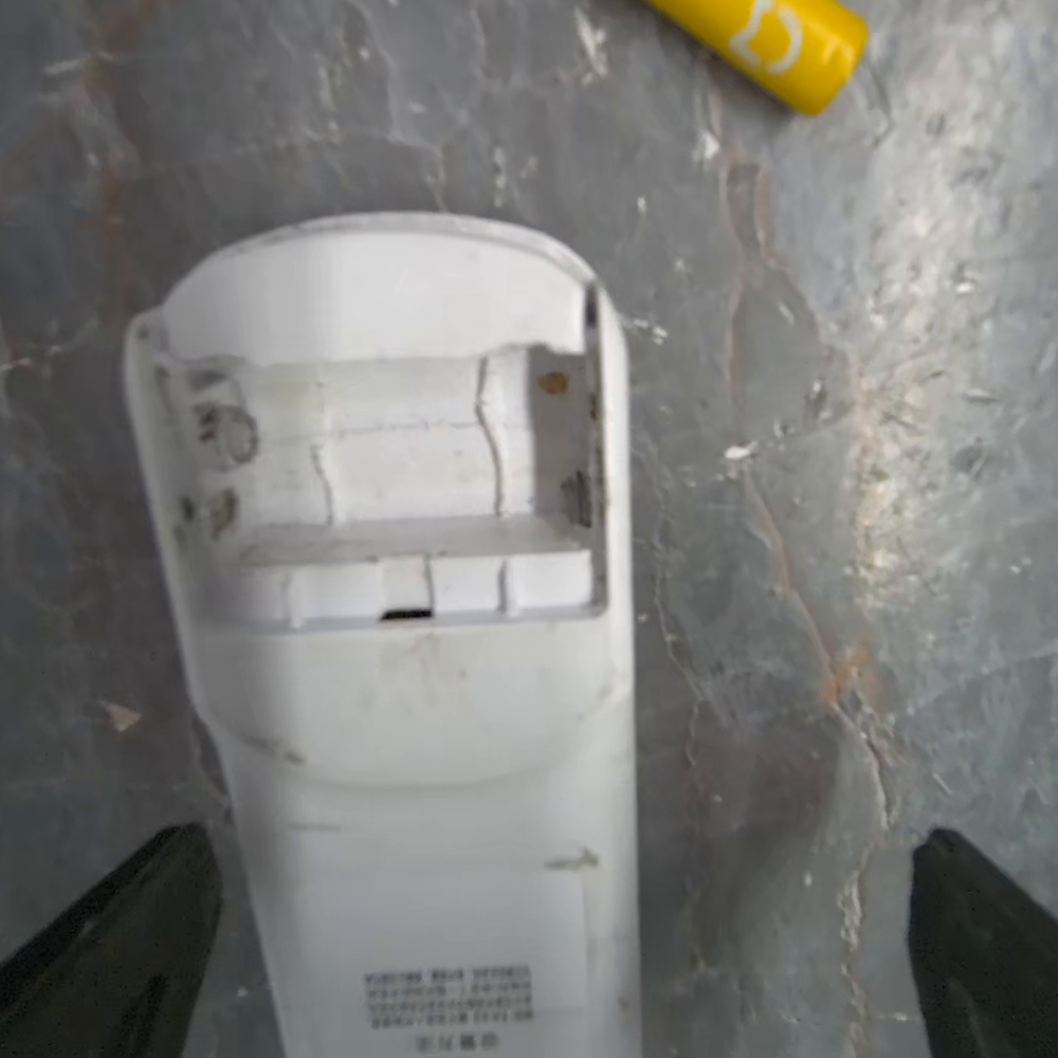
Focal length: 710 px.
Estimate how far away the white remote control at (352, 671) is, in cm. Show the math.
Real size ≈ 5.5 cm
Endpoints: (184, 676), (634, 665)
Size in pixels = sqrt((634 - 184)^2 + (676 - 665)^2) = 450 px
Distance from the camera = focal length * real size / size in pixels = 710 * 5.5 / 450 = 8.7 cm
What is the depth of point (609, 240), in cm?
9.1
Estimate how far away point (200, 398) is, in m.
0.081
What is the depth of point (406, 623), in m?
0.085
